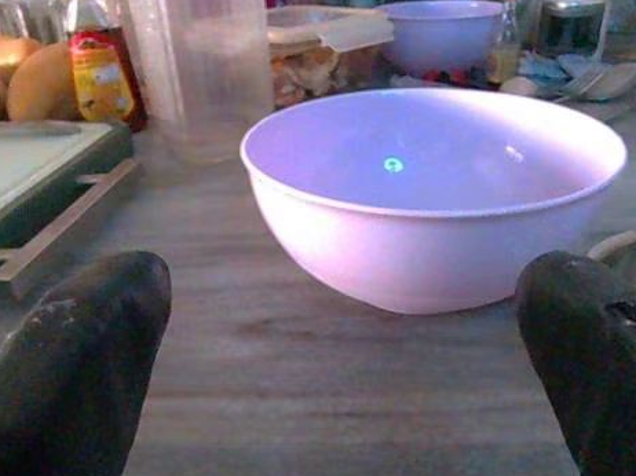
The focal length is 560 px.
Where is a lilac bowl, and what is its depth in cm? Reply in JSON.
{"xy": [430, 197], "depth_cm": 25.8}
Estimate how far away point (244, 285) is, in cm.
23.8
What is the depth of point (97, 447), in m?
0.070
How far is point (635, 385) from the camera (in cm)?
6.5
